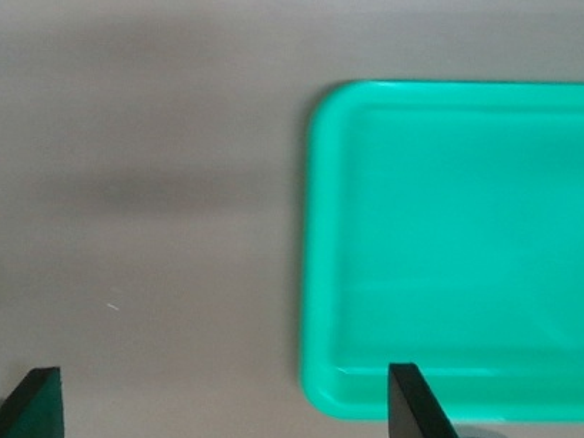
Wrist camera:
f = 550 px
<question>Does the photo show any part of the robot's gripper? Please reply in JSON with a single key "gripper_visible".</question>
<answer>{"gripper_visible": true}</answer>
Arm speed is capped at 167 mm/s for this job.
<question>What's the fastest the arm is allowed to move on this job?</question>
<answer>167 mm/s</answer>
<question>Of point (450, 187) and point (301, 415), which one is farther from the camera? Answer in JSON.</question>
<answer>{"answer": "point (301, 415)"}</answer>
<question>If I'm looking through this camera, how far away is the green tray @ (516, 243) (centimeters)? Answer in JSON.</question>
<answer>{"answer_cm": 42.5}</answer>
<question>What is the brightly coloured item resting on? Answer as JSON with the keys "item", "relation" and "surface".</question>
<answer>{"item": "green tray", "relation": "on", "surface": "plain grey surface"}</answer>
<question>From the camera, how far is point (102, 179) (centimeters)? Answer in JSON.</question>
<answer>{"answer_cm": 39.1}</answer>
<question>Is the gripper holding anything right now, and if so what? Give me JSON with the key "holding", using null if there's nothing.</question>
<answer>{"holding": null}</answer>
